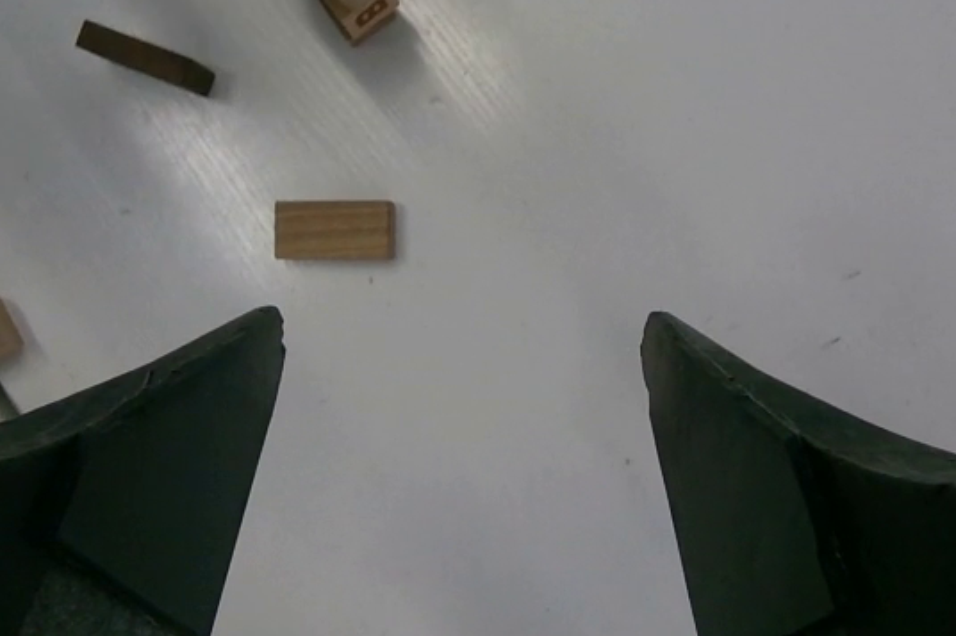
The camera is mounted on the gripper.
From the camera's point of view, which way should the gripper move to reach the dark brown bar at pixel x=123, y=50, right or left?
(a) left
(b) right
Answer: a
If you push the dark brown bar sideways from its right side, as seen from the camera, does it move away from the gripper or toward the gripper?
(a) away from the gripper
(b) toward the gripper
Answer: a
